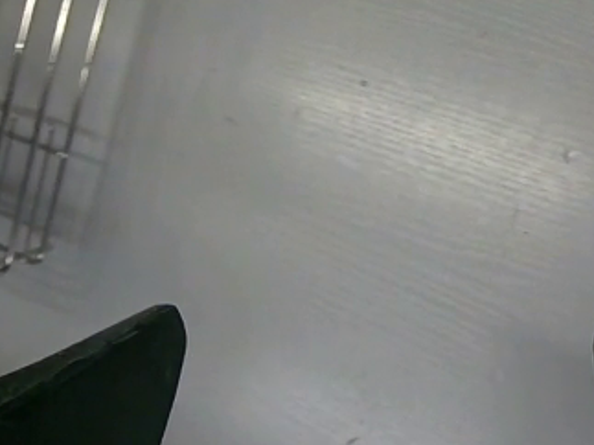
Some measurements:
distance camera to the point at 164,232: 15.9 inches.
real distance the point at 297,76 to the point at 160,32: 3.5 inches.
depth at the point at 160,32: 16.1 inches.
depth to the point at 297,76: 14.5 inches.
